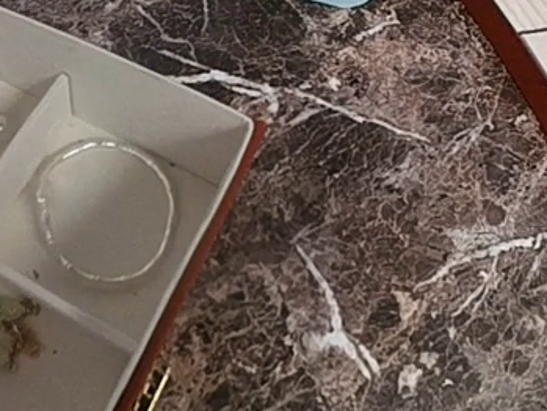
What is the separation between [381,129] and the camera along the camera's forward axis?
0.293 metres

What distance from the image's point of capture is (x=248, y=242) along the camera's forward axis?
0.245 meters

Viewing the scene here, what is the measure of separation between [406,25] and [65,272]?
25.8 cm

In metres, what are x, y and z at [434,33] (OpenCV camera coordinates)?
(0.110, -0.113, 0.339)

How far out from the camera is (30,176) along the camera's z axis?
8.59 inches

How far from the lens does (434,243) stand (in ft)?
0.900

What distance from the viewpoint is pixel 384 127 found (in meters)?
0.293

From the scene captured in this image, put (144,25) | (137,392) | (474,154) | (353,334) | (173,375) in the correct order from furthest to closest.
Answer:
(474,154), (144,25), (353,334), (173,375), (137,392)

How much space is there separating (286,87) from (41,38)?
13.5 cm

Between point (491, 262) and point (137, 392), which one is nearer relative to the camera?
point (137, 392)

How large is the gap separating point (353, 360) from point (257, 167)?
0.102m

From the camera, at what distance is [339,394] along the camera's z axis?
23.0 centimetres

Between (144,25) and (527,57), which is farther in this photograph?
(527,57)

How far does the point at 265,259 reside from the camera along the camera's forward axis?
0.244m

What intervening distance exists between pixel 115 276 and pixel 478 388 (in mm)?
186

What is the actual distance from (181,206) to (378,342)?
0.365 ft

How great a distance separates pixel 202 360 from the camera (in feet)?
0.719

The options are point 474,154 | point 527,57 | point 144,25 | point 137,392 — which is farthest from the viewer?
point 527,57

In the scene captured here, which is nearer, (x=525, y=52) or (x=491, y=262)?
(x=491, y=262)

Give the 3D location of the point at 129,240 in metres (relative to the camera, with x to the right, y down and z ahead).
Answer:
(-0.062, 0.015, 0.225)

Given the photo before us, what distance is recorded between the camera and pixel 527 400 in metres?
0.256

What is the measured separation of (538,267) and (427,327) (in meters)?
0.090

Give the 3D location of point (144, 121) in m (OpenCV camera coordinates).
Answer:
(-0.053, -0.035, 0.218)
